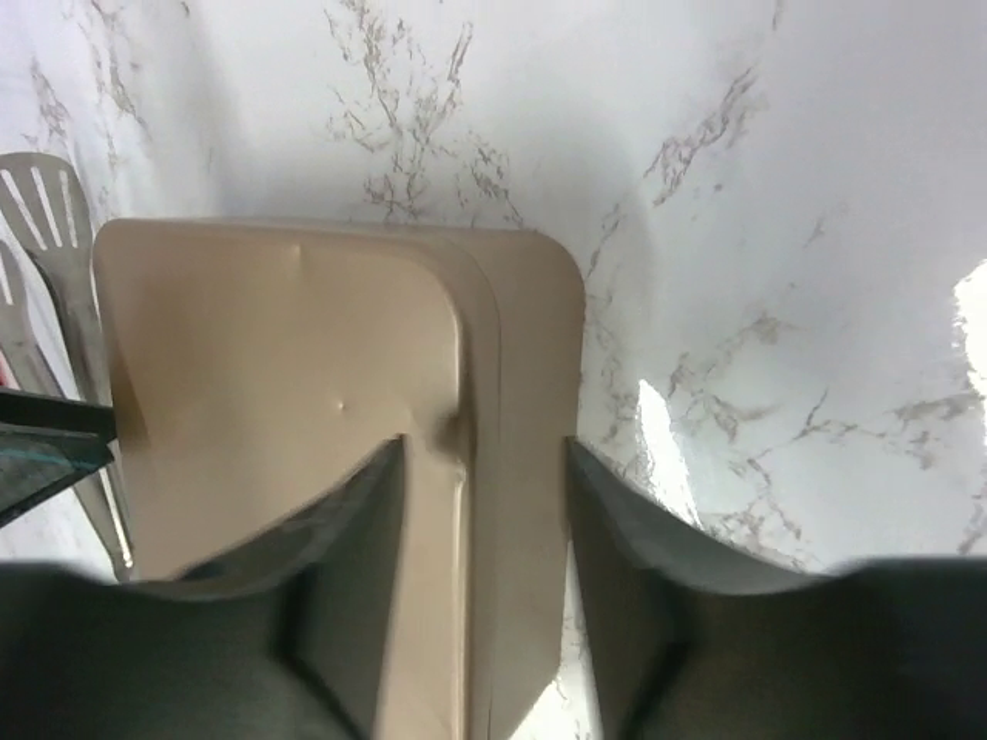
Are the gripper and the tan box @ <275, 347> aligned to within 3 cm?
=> No.
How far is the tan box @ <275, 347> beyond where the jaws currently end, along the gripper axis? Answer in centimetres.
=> 4.1 cm.
